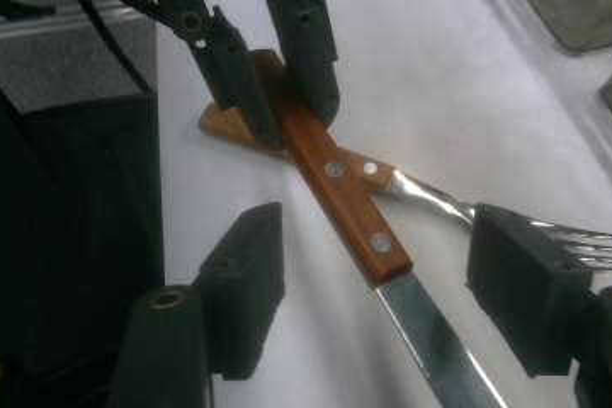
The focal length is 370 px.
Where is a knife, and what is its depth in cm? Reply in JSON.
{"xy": [461, 386], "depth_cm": 8.5}
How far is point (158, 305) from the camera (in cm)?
6.3
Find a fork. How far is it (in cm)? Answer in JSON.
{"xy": [597, 249], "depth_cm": 17.1}
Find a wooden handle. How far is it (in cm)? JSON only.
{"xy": [337, 187], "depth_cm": 10.9}
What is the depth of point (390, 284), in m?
0.098
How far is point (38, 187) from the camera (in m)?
0.186
